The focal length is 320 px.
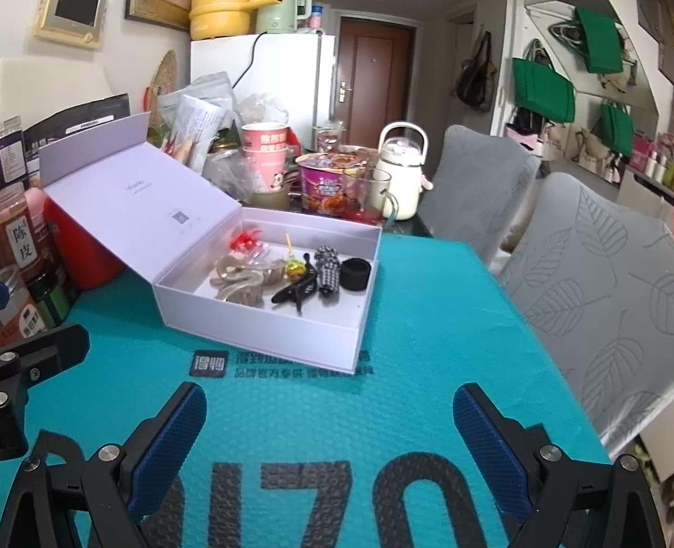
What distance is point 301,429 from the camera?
0.25 metres

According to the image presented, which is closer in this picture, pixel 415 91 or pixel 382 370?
pixel 382 370

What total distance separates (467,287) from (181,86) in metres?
1.19

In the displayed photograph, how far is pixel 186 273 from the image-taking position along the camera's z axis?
0.36 m

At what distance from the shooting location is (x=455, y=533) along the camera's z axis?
0.554 ft

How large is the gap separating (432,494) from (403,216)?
0.53m

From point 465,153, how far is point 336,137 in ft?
1.31

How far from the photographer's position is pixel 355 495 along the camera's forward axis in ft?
0.65

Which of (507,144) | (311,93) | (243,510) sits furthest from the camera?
(311,93)

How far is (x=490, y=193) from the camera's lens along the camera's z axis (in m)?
0.74

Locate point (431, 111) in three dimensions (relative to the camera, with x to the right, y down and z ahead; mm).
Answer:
(1015, -1762, 3022)

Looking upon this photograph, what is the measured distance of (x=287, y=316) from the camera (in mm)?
282

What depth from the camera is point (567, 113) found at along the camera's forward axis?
1351 millimetres

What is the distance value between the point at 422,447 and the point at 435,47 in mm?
3703

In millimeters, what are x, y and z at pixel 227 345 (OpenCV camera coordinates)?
(-116, 75, 319)

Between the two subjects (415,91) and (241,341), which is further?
(415,91)

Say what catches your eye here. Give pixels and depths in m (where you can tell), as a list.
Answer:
- red tin (78,245): 0.335 m
- checked bow (327,266): 0.407 m
- white kettle (402,167): 0.582 m
- red clip (245,240): 0.458 m
- black hair band (355,274)
- white box (259,325): 0.295 m

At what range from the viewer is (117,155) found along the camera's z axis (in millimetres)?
385
